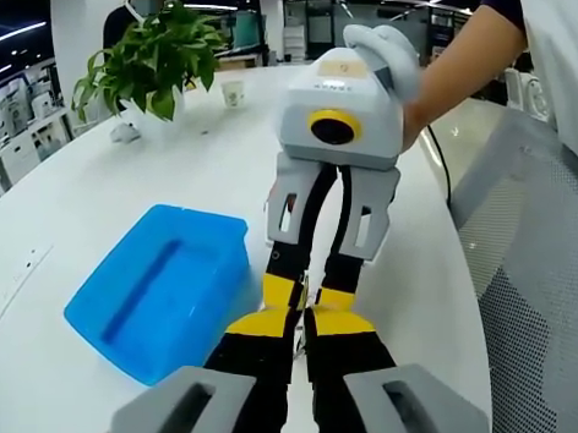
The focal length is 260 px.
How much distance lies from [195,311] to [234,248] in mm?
69

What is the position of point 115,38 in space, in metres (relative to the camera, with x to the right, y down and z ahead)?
(-0.967, -0.931, 0.917)

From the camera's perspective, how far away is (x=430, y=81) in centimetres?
19.2

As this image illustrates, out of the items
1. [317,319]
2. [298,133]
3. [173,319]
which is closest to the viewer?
[317,319]

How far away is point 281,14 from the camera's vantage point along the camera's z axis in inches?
192.65

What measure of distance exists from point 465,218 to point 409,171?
129 millimetres

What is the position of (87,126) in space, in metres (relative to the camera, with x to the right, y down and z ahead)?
(-1.958, -0.800, 1.821)

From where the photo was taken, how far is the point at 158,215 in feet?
0.88

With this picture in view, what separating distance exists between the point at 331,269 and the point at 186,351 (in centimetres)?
12.3

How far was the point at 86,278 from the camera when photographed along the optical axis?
0.815 feet

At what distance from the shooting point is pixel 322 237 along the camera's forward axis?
291 millimetres

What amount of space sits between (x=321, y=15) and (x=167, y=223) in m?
6.61

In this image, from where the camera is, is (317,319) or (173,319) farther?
(173,319)

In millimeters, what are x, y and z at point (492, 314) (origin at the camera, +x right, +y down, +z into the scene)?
(215, 113, 199)

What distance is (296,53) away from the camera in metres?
5.47

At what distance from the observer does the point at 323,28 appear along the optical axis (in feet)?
16.31

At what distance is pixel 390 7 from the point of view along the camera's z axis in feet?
13.77

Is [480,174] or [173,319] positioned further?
[480,174]

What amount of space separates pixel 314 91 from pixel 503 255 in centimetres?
26.7

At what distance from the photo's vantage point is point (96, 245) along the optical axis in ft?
0.97

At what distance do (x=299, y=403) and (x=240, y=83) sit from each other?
2.502 ft

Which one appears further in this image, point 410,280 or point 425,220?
point 425,220

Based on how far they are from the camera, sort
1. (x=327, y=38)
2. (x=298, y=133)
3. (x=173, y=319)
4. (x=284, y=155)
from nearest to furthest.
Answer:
(x=298, y=133), (x=284, y=155), (x=173, y=319), (x=327, y=38)
